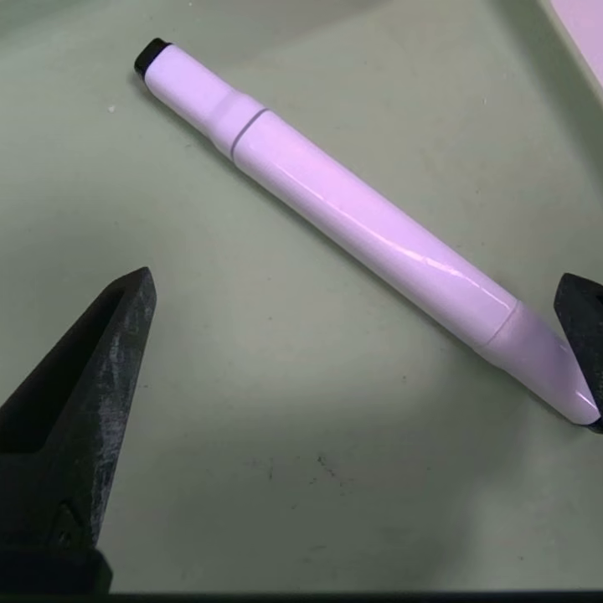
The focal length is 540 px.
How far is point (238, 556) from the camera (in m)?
0.13
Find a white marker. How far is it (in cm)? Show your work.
Position in the image: (281, 160)
Endpoints: (354, 256), (394, 205)
Apparent size = sqrt((394 - 354)**2 + (256 - 205)**2) = 65 px
Physical size ~ 1.6 cm
Depth = focal length * physical size / apparent size = 540 * 1.6 / 65 = 13.3 cm
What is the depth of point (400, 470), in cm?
13.7
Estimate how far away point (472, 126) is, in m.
0.15
